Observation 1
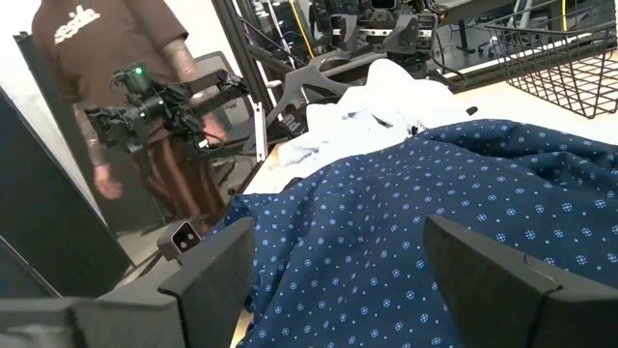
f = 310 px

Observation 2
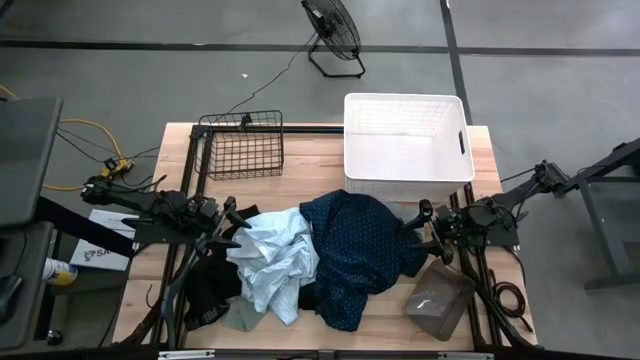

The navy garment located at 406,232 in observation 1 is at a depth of 221 mm.
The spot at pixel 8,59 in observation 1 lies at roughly 2030 mm from the camera.
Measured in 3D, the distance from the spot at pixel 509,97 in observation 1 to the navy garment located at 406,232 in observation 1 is 493 mm.
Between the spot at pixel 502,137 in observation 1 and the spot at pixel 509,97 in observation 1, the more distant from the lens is the spot at pixel 509,97 in observation 1.
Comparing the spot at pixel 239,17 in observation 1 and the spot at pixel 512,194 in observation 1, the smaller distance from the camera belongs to the spot at pixel 512,194 in observation 1.
